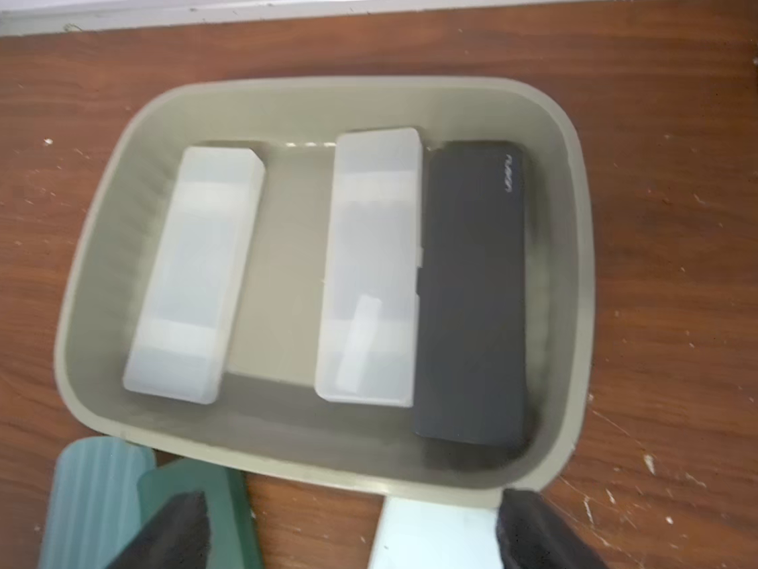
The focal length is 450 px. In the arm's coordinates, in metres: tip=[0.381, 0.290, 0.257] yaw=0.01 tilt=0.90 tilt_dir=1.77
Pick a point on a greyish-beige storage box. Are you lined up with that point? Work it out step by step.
Greyish-beige storage box: at (86, 304)
Going straight down, the gripper lands at: (401, 494)
Gap right in the image ≈ -0.237 m
Gap up in the image ≈ 0.119 m
Image right, in the arm's axes = (cos(yaw), sin(yaw)) = (cos(0.01), sin(0.01)) = (1.000, 0.010)
Image up, in the arm's axes = (-sin(yaw), cos(yaw)) = (-0.010, 1.000)
Move = gap right × image right + gap up × image up = -0.237 × (1.000, 0.010) + 0.119 × (-0.010, 1.000) = (-0.238, 0.117) m
New position = tip + move = (0.381, 0.290) + (-0.238, 0.117) = (0.143, 0.407) m
Length of the move = √((-0.238)² + 0.117²) = 0.265 m
Lined up (within 0.02 m)? 0.265 ≥ 0.02, so no
